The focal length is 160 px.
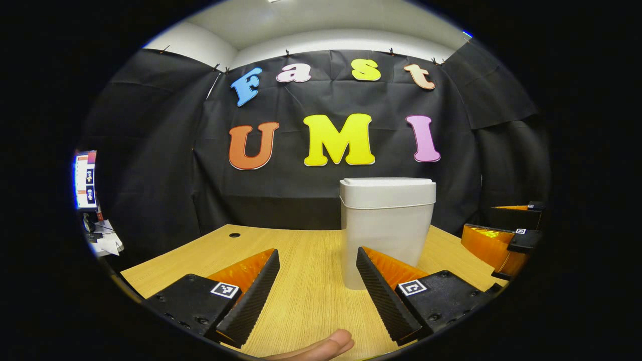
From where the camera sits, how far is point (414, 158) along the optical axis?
0.685 meters

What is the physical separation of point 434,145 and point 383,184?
68.2 centimetres

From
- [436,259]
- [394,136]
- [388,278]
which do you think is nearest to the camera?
[388,278]

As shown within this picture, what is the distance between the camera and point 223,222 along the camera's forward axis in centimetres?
74.9

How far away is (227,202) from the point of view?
0.740 meters

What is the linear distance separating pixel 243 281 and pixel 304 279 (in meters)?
0.323

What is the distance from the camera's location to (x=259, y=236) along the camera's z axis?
59.3 centimetres

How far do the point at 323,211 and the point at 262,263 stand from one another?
0.611m

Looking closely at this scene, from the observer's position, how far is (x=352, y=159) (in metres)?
0.722

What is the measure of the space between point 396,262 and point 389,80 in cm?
103.4

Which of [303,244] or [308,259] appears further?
[303,244]

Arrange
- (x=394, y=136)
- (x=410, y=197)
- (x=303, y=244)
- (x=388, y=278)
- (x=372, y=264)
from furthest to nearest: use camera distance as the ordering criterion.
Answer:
(x=394, y=136), (x=303, y=244), (x=410, y=197), (x=372, y=264), (x=388, y=278)

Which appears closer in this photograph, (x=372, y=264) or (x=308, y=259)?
(x=372, y=264)

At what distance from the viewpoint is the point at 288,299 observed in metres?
0.254

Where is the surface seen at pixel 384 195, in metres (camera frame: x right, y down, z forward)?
(0.104, 0.022, 0.244)

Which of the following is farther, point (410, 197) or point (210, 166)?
point (210, 166)

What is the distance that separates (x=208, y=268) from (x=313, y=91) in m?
0.991

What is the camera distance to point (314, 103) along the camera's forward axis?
744 mm

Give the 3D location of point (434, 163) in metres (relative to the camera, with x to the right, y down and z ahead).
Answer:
(0.593, -0.115, 0.675)

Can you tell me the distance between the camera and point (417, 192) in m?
0.240

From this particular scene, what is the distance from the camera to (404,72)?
671mm

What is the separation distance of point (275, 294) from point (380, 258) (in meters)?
0.295

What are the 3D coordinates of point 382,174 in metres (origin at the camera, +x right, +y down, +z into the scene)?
(0.292, -0.048, 0.707)
